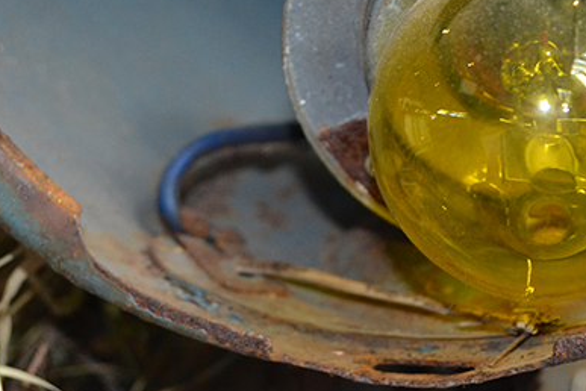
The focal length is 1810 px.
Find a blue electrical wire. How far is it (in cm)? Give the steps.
Location: (206, 149)
Opposite edges: (156, 197), (296, 123)
Size in pixels = √((296 − 156)² + (197 − 123)²) = 158 px
Physical size ≈ 2.2 cm
Distance = focal length × physical size / size in pixels = 1810 × 2.2 / 158 = 25.2 cm
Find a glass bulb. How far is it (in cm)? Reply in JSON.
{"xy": [542, 128], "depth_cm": 19.6}
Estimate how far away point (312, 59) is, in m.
0.23
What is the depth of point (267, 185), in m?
0.27
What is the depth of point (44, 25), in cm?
24.4
